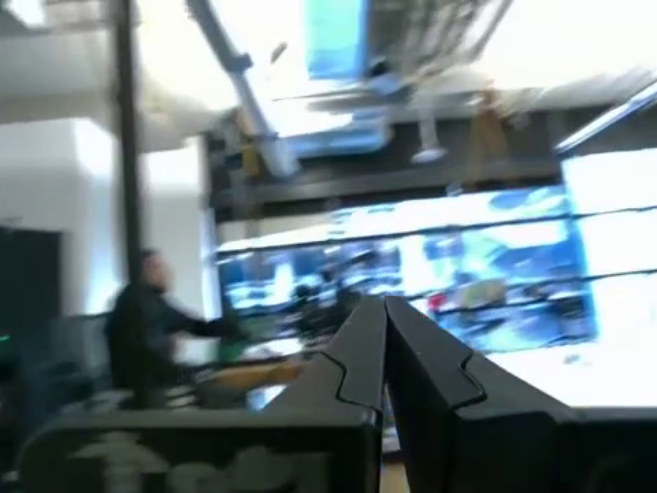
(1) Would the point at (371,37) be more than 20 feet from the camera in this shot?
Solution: No.
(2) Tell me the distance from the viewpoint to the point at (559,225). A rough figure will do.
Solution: 16 feet.
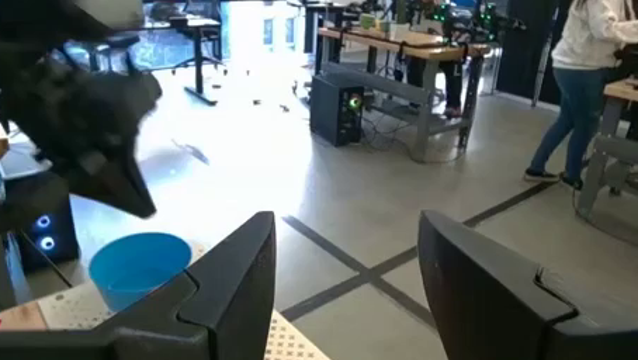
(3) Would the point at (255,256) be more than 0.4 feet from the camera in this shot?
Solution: No.
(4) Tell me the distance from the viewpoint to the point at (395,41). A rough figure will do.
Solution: 11 feet.
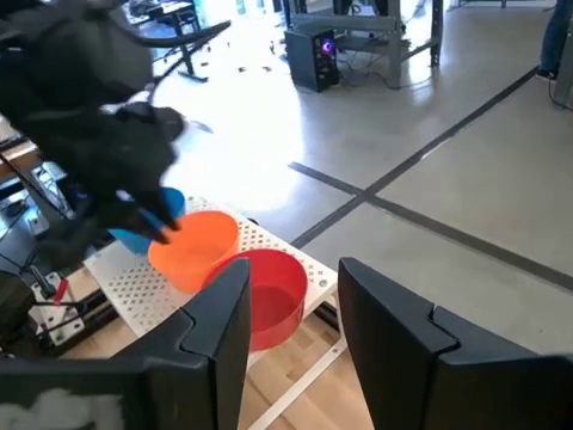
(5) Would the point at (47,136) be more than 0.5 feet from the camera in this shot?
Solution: Yes.
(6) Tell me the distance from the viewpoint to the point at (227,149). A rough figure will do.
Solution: 10 feet.
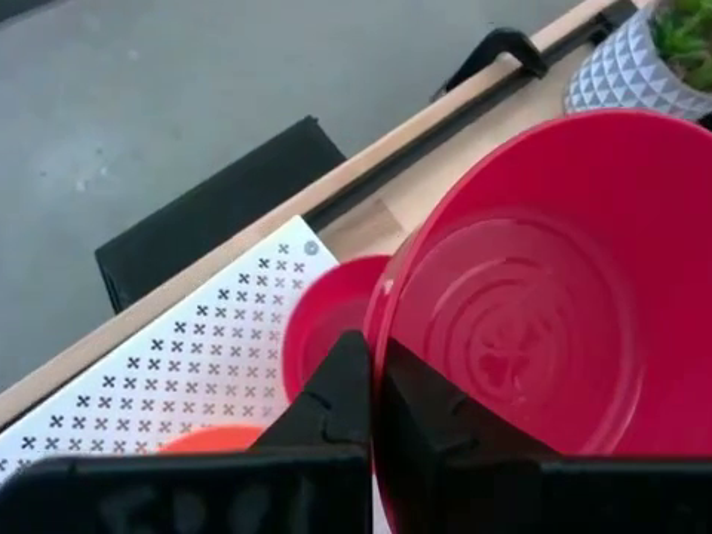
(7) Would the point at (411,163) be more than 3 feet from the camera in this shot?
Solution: No.
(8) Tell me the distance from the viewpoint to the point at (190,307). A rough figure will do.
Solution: 1 foot.
